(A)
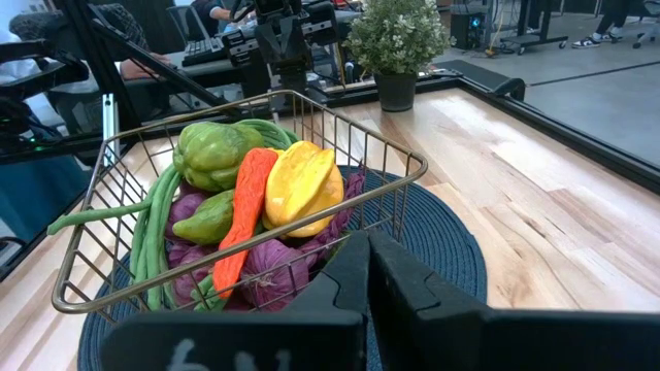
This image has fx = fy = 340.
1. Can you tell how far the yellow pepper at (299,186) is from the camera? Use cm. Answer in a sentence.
The distance between the lens and the yellow pepper at (299,186) is 27.6 centimetres.
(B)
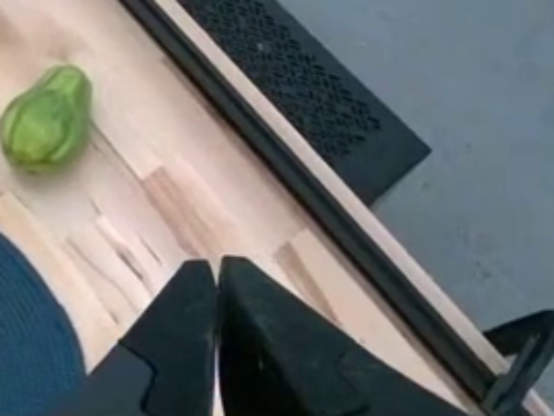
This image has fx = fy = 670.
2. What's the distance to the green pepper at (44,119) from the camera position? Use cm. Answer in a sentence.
Looking through the camera, the green pepper at (44,119) is about 50.7 centimetres away.
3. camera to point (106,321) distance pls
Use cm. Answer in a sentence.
The distance between the camera and point (106,321) comes out to 51.9 centimetres.
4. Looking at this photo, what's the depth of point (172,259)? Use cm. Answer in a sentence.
The depth of point (172,259) is 54.9 centimetres.
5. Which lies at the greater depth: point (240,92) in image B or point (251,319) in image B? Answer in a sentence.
In terms of distance to the camera, between point (240,92) in image B and point (251,319) in image B the larger belongs to point (240,92) in image B.
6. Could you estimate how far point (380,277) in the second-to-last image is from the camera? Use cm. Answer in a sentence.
The picture puts point (380,277) in the second-to-last image at a depth of 8.3 centimetres.
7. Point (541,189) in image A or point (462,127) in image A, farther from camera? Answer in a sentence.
Of point (541,189) in image A and point (462,127) in image A, the camera is farther from point (462,127) in image A.
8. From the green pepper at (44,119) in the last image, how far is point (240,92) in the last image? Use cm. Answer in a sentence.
From the green pepper at (44,119) in the last image to point (240,92) in the last image it is 18.1 centimetres.
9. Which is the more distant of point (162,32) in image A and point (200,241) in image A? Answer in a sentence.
Looking at point (162,32) in image A and point (200,241) in image A, the one further back is point (162,32) in image A.
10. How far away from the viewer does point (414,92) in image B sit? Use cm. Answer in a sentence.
The camera is separated from point (414,92) in image B by 173.0 centimetres.
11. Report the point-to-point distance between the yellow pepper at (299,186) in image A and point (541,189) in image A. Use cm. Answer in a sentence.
The distance separating the yellow pepper at (299,186) in image A and point (541,189) in image A is roughly 29.6 centimetres.
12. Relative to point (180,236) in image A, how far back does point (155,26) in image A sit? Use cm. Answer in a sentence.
How much farther point (155,26) in image A is than point (180,236) in image A from the camera: 187.3 centimetres.
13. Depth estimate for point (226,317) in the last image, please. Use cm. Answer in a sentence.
Seen from the camera, point (226,317) in the last image lies at a depth of 9.0 centimetres.
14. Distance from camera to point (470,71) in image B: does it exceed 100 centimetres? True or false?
true
